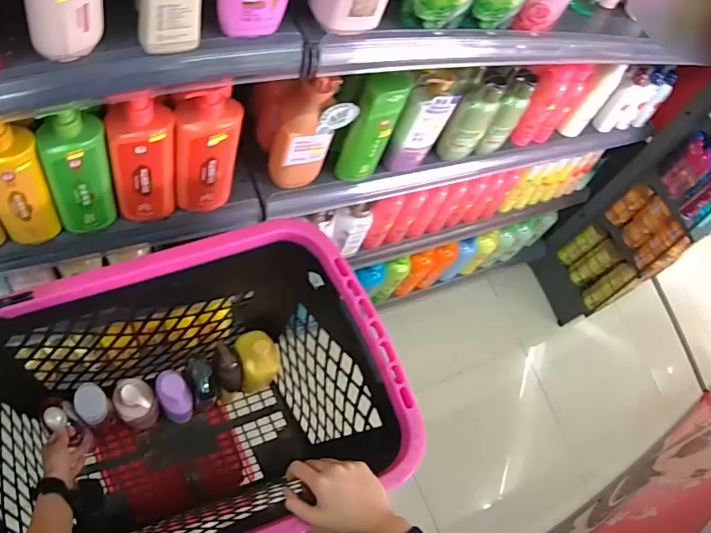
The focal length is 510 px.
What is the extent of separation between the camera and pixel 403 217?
1155 millimetres

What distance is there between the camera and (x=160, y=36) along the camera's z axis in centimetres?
42.3

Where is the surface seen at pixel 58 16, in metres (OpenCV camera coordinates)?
(-0.262, -0.215, 0.350)

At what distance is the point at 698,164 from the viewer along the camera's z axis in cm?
120.9

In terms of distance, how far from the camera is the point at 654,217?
1386 millimetres

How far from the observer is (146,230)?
0.784m

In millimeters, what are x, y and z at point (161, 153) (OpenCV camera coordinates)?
(-249, -142, 607)

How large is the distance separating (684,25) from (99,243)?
1592 millimetres

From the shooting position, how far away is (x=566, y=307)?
185.7cm

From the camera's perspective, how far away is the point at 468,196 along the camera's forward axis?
1.200 m

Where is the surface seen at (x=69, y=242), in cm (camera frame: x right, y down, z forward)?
(-46.1, -2.8, 72.6)

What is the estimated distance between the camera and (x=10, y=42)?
401mm

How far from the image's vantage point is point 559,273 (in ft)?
6.012

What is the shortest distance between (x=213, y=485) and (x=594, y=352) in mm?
1446
